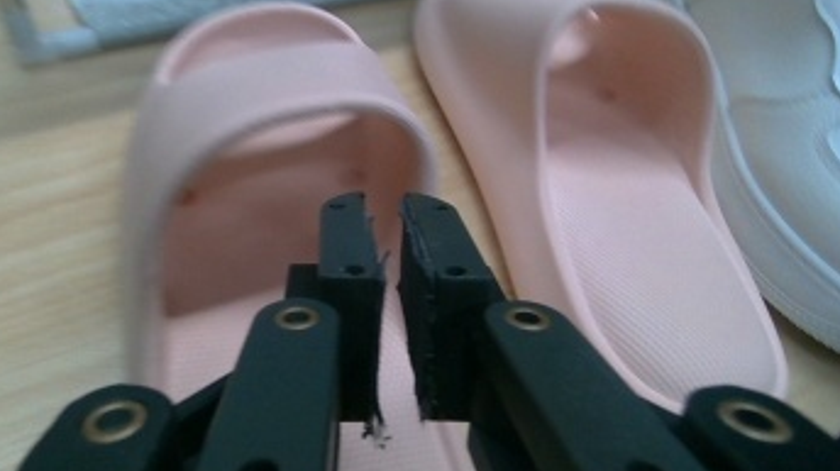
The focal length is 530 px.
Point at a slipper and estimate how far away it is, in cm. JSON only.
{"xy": [567, 67], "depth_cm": 27.6}
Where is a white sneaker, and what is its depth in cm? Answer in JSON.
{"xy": [775, 6], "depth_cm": 24.3}
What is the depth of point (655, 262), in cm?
19.5
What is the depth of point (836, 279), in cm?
20.0
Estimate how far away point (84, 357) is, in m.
0.173
